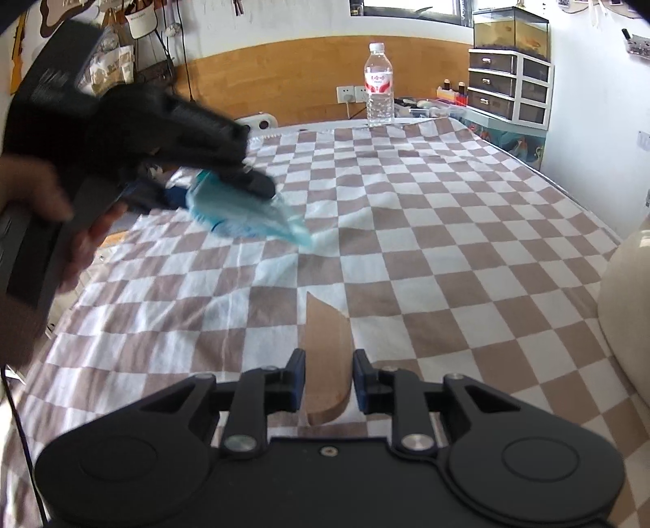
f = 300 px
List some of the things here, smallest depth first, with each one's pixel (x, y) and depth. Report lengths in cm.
- checkered tablecloth: [443, 252], 26.4 cm
- clear plastic water bottle: [378, 70], 52.0 cm
- white drawer cabinet: [515, 87], 75.7 cm
- white chair: [258, 124], 96.7 cm
- white wall socket: [343, 93], 122.1 cm
- white wall socket: [360, 93], 122.6 cm

